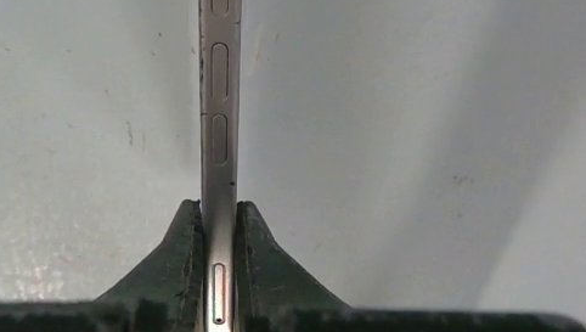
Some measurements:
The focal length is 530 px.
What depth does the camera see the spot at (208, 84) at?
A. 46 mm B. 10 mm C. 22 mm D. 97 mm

D

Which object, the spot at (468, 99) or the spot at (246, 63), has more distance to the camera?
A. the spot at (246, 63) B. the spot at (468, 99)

B

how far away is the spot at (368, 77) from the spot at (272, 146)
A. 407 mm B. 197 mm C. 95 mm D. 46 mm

D

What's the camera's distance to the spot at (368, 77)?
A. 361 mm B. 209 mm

B

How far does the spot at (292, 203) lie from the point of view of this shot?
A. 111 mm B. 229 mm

B

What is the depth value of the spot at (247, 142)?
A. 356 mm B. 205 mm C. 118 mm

B

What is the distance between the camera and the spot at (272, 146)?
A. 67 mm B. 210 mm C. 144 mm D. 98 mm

B

